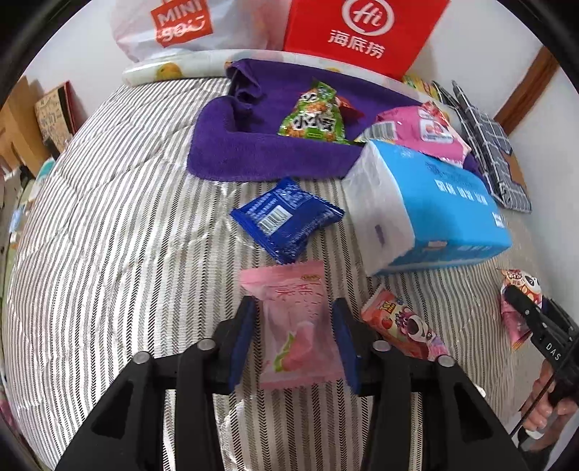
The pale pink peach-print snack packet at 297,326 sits 118 mm from the camera.
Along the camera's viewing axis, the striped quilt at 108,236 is 123 mm out.
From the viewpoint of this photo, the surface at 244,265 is 137 mm away.
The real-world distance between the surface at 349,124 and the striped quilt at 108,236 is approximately 271 mm.
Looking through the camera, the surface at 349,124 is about 233 mm away.
